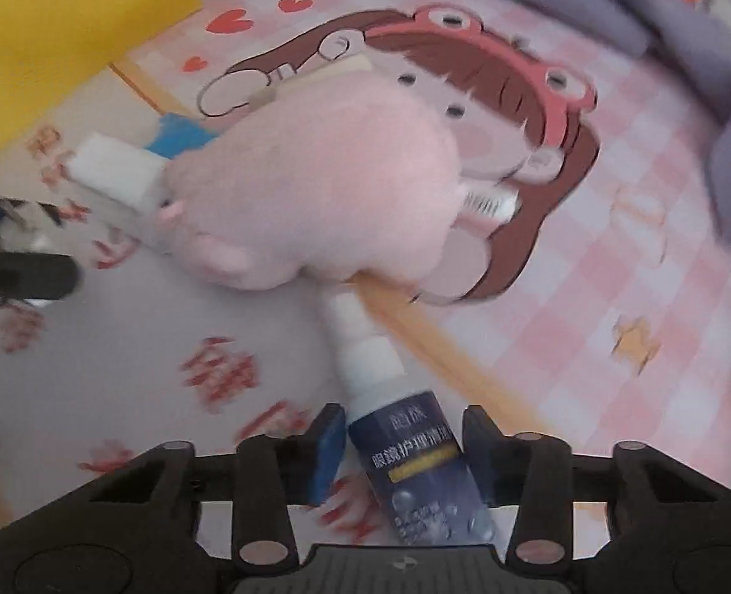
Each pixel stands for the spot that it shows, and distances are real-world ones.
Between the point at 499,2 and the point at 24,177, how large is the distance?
35.5 centimetres

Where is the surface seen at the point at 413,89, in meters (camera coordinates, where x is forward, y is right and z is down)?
(0.251, 0.026, -0.119)

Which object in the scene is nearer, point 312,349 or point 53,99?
point 312,349

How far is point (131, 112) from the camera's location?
23.6 cm

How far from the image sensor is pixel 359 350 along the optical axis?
0.162 metres

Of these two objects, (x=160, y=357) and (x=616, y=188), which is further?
(x=616, y=188)

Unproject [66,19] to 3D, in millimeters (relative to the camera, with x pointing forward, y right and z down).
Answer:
(213, -193, -174)

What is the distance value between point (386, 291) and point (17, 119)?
0.887 feet

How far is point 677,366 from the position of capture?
187 mm

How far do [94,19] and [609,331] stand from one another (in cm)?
35.5

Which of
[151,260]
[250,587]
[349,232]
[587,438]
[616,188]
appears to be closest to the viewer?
[250,587]

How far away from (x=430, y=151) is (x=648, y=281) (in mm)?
139

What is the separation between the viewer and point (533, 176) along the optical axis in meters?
0.228

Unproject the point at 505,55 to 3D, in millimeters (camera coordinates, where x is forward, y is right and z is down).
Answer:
(273, 90, -162)

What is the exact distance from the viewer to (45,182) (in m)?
0.213

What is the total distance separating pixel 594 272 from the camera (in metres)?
0.205

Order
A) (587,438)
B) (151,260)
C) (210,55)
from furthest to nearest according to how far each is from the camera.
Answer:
(210,55), (151,260), (587,438)

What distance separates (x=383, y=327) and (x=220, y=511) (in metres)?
0.096

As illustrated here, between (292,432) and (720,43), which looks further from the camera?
(720,43)

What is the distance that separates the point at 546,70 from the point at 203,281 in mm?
250

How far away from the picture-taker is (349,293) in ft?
0.606

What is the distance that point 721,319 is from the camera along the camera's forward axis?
199mm

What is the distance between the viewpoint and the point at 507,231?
0.697 ft
